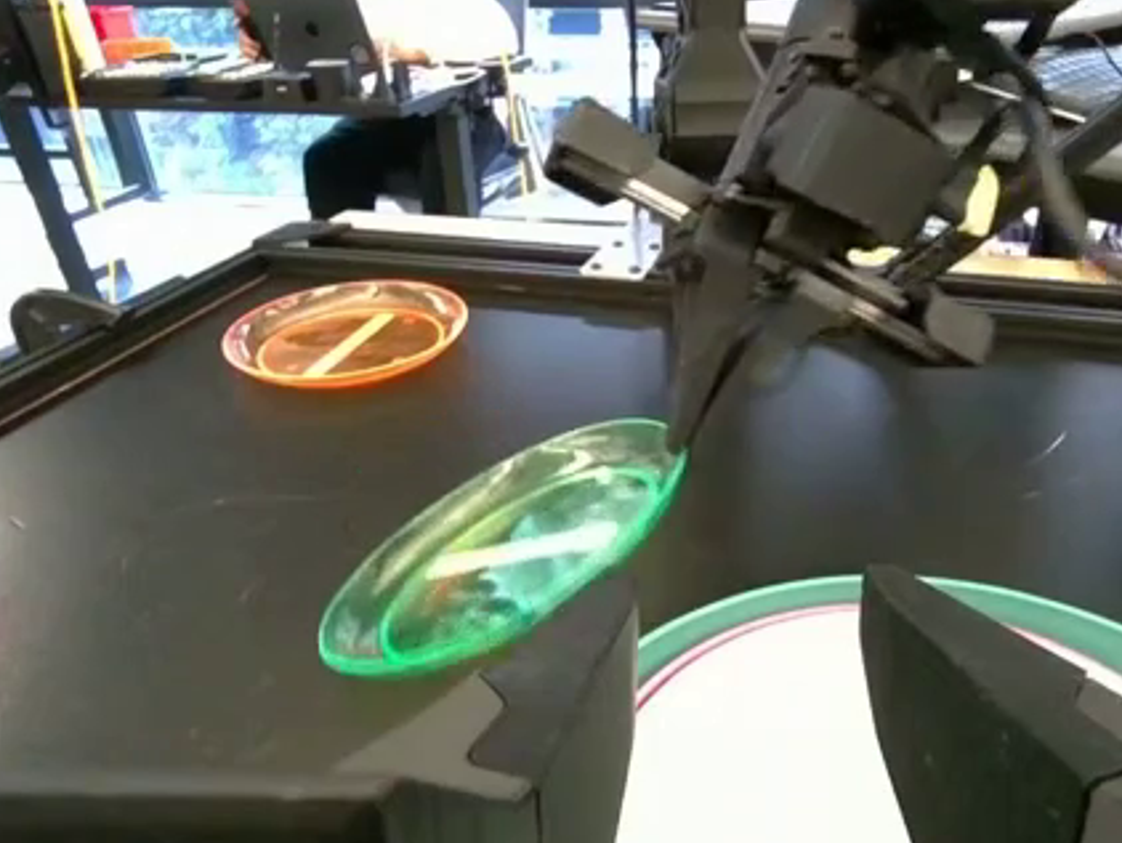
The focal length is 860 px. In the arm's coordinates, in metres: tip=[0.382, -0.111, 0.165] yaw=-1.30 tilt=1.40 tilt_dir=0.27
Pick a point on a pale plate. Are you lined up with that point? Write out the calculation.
Pale plate: at (769, 735)
Spot straight below the gripper: below the picture
Offset right in the picture: about 0.025 m
Offset up in the picture: about 0.104 m
Picture right, in the arm's axes = (cos(yaw), sin(yaw)) = (cos(-1.30), sin(-1.30)) = (0.267, -0.964)
Picture up, in the arm's axes = (-sin(yaw), cos(yaw)) = (0.964, 0.267)
Move = offset right * picture right + offset up * picture up = 0.025 * (0.267, -0.964) + 0.104 * (0.964, 0.267) = (0.107, 0.004) m
Goal = tip + move = (0.382, -0.111) + (0.107, 0.004) = (0.489, -0.107) m
Distance to move = sqrt(0.107^2 + 0.004^2) = 0.107 m
Lined up (within 0.02 m)? 0.107 >= 0.02, so no
